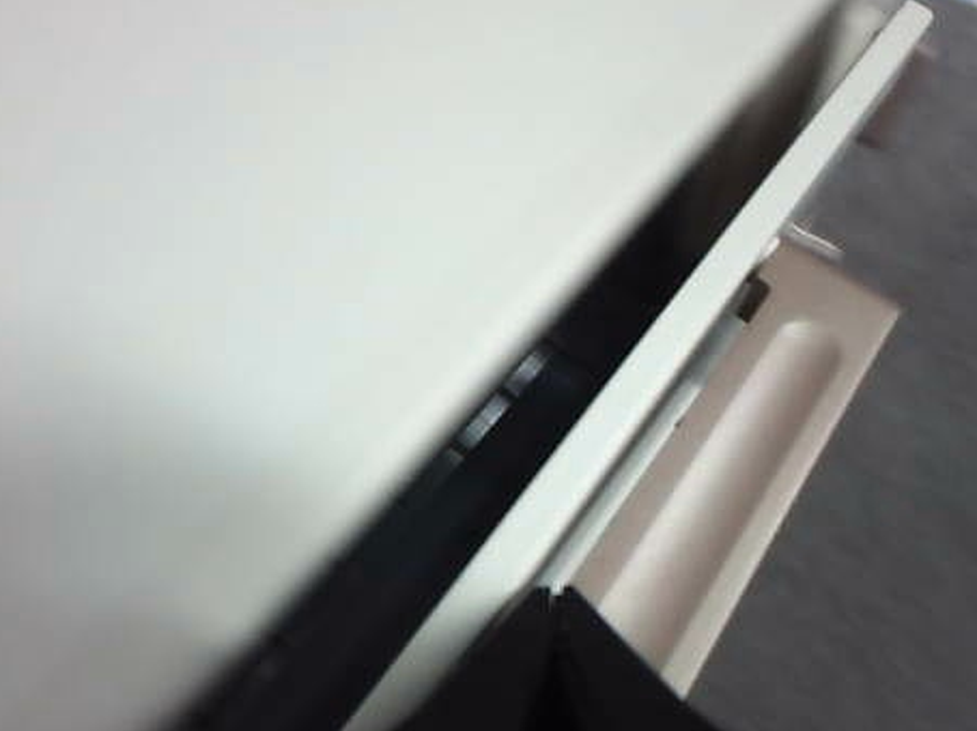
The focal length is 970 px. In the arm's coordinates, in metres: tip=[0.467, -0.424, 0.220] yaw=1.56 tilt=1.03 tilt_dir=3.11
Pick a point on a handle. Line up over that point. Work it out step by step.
Handle: at (749, 476)
Where the gripper would land: below the picture
Offset right in the picture: about 0.032 m
Offset up in the picture: about 0.036 m
Picture right, in the arm's axes = (cos(yaw), sin(yaw)) = (cos(1.56), sin(1.56)) = (0.011, 1.000)
Picture up, in the arm's axes = (-sin(yaw), cos(yaw)) = (-1.000, 0.011)
Move = offset right * picture right + offset up * picture up = 0.032 * (0.011, 1.000) + 0.036 * (-1.000, 0.011) = (-0.036, 0.032) m
Target = tip + move = (0.467, -0.424) + (-0.036, 0.032) = (0.431, -0.392) m
Distance to move = sqrt((-0.036)^2 + 0.032^2) = 0.048 m
Lined up already (within 0.02 m)? 0.048 >= 0.02, so no
